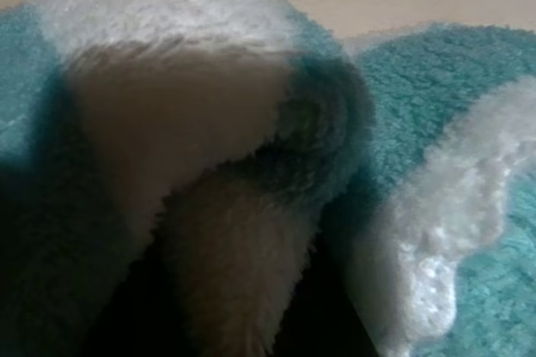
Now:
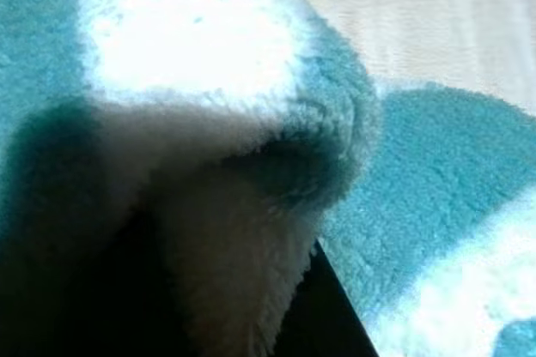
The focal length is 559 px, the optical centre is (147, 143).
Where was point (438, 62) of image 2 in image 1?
out of view
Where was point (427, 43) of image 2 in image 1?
out of view
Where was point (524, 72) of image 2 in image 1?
out of view
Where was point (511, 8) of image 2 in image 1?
out of view
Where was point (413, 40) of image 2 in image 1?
out of view
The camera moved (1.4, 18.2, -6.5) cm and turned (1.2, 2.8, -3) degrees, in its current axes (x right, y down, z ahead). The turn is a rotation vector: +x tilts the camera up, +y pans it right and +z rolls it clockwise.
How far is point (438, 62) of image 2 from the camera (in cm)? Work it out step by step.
Match in image 1: out of view, so can't triangulate
Estimated depth ≈ 14.3 cm
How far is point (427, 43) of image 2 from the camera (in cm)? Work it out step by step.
Match in image 1: out of view, so can't triangulate
Estimated depth ≈ 14.4 cm
